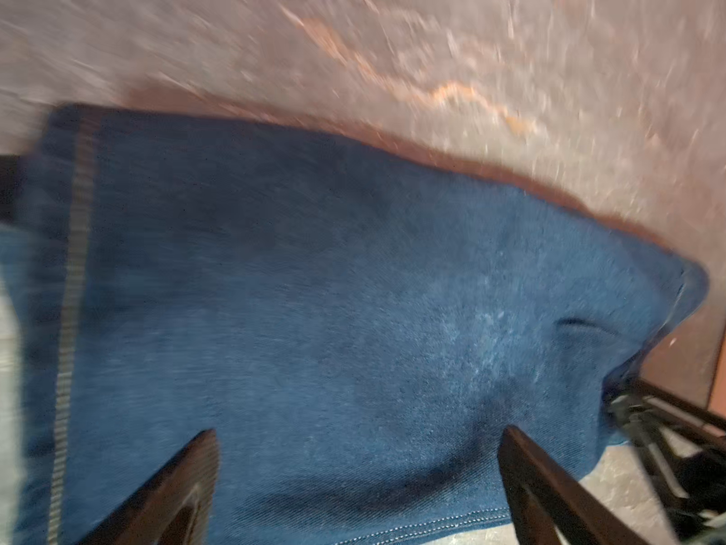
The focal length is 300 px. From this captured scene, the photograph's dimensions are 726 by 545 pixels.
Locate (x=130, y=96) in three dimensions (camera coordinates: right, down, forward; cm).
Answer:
(-10.4, -7.4, 13.4)

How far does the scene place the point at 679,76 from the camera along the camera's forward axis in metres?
0.27

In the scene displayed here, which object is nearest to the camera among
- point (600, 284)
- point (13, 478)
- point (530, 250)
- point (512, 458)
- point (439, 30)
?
point (512, 458)

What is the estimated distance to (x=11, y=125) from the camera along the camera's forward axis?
0.398 ft

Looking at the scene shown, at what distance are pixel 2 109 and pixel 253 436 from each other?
17.0 cm

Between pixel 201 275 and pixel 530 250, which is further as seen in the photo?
pixel 530 250

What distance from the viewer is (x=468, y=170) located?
204 millimetres

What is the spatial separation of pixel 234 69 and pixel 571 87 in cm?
23.6

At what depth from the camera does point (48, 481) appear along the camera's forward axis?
13.8 cm

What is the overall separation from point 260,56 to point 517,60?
6.67 inches

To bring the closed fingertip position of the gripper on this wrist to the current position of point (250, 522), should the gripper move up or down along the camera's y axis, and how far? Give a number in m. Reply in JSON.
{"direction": "down", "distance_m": 0.075}

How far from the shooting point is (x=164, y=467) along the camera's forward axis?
0.252 feet

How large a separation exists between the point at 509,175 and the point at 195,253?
0.20 metres

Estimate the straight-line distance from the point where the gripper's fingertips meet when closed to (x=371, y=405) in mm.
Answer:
80

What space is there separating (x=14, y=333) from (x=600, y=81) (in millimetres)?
388

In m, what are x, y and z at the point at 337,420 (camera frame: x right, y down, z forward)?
(-0.014, 0.075, 0.167)

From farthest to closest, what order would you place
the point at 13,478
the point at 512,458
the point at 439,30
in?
the point at 439,30 → the point at 13,478 → the point at 512,458

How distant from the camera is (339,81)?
167 millimetres

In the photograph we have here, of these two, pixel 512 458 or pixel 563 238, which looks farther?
pixel 563 238

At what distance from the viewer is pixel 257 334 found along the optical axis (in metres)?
0.15

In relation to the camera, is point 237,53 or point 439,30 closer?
point 237,53

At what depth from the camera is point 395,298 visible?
17.6 cm

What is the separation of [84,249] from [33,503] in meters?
0.11

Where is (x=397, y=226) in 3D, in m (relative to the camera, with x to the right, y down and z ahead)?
(0.020, -0.024, 0.175)

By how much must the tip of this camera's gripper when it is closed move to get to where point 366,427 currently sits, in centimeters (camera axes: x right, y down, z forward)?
(0.3, 3.2, 7.7)

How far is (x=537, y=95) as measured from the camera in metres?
0.22

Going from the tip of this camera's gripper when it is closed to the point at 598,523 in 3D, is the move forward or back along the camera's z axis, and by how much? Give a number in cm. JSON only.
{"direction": "back", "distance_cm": 3.4}
